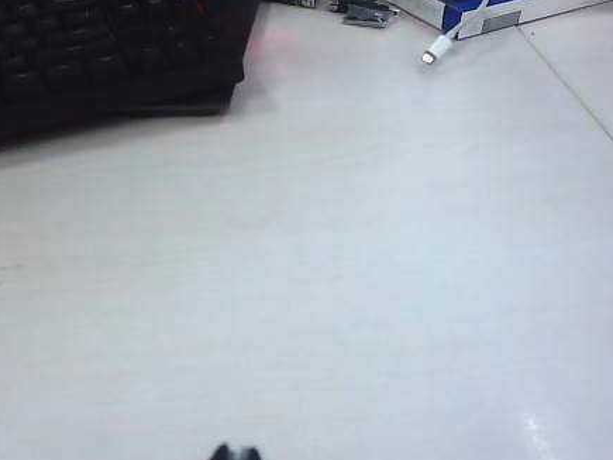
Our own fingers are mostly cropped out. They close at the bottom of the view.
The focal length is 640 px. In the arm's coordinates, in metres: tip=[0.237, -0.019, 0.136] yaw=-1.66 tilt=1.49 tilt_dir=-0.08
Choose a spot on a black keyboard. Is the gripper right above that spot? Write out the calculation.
Black keyboard: at (20, 51)
Going straight down, the gripper lands: below the image
Gap right in the image: about -0.164 m
Gap up in the image: about 0.310 m
Image right, in the arm's axes = (cos(yaw), sin(yaw)) = (cos(-1.66), sin(-1.66)) = (-0.089, -0.996)
Image up, in the arm's axes = (-sin(yaw), cos(yaw)) = (0.996, -0.089)
Move = gap right * image right + gap up * image up = -0.164 * (-0.089, -0.996) + 0.310 * (0.996, -0.089) = (0.323, 0.136) m
New position = tip + move = (0.237, -0.019) + (0.323, 0.136) = (0.560, 0.117) m
Length of the move = sqrt(0.323^2 + 0.136^2) = 0.350 m
Lined up (within 0.02 m)? 0.350 >= 0.02, so no
